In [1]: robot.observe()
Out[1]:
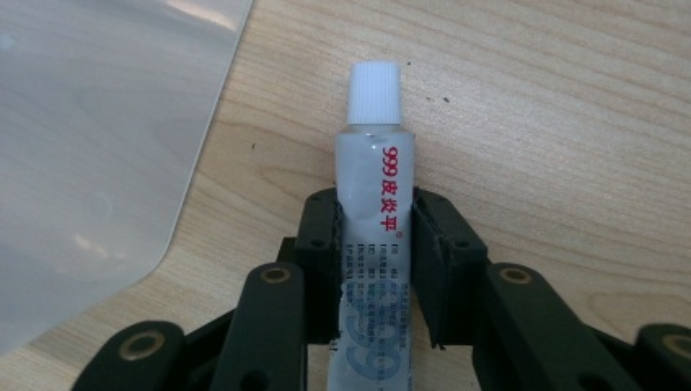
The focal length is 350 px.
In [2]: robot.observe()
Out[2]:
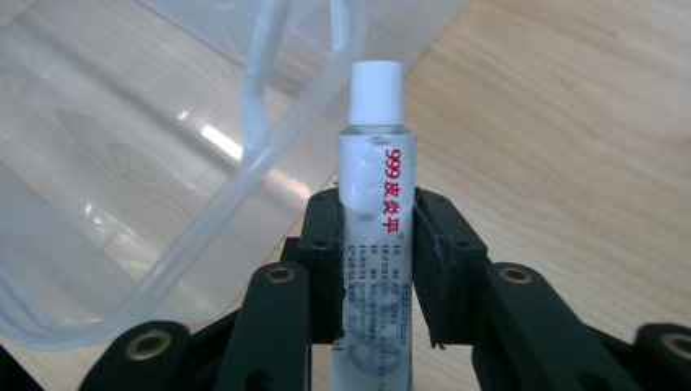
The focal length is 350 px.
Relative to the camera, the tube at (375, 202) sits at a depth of 3.5 inches.
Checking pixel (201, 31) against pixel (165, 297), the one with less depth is pixel (165, 297).
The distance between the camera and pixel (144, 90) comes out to 10.5 inches.
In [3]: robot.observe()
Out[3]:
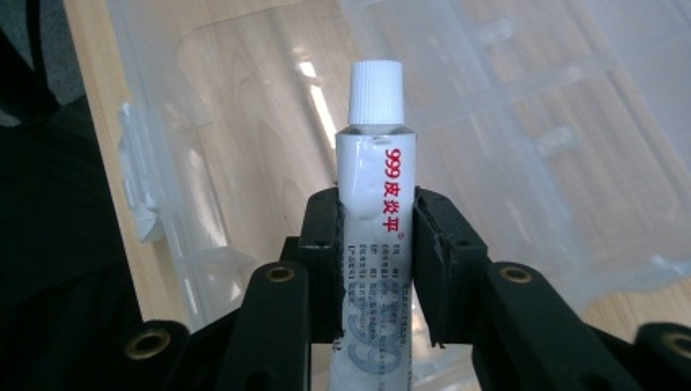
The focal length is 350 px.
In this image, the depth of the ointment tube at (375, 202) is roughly 3.6 inches.
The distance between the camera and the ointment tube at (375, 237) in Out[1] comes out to 3.3 inches.
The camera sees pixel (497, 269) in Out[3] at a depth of 2.9 inches.
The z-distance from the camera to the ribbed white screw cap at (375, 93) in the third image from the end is 3.3 inches.
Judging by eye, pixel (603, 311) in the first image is 4.3 inches from the camera.
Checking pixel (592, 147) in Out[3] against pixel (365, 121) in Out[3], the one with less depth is pixel (365, 121) in Out[3].
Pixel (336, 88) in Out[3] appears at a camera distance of 11.8 inches.
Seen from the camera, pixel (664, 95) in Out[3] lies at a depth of 12.5 inches.
